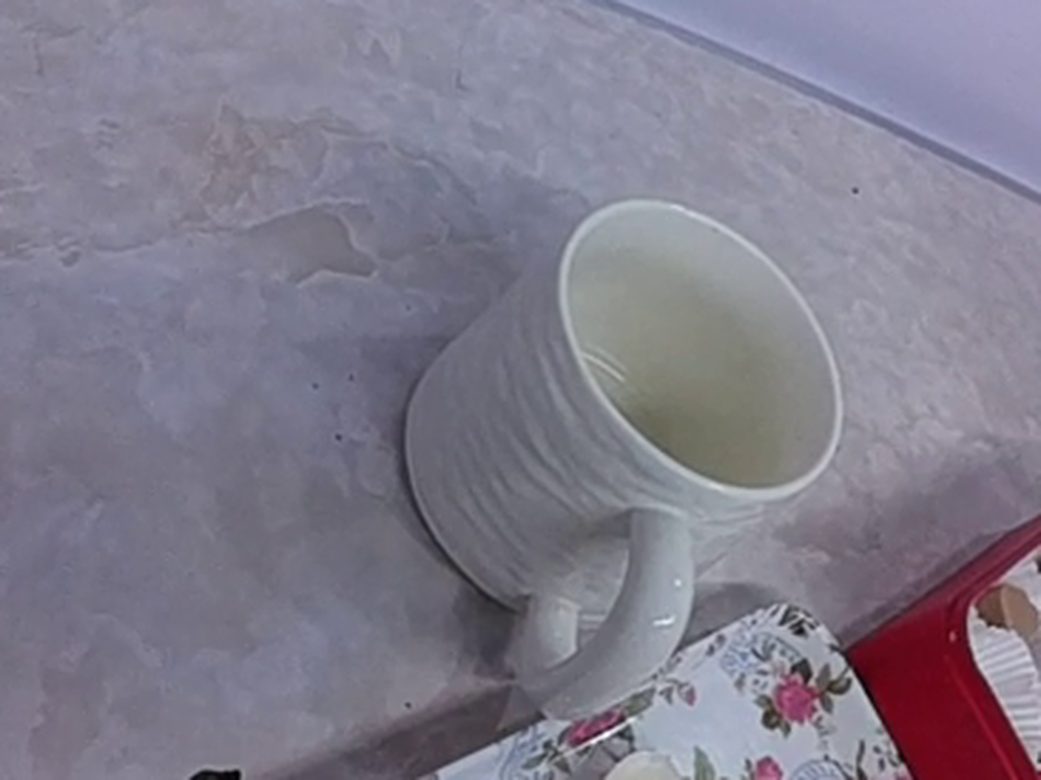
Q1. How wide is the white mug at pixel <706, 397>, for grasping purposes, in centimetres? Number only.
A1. 8.5

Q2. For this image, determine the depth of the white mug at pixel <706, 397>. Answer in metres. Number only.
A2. 0.300

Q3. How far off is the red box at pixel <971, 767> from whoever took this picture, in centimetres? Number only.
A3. 28.8

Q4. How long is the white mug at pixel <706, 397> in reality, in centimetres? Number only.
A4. 12.1

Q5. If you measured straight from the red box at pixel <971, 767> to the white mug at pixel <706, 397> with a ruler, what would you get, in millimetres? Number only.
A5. 145

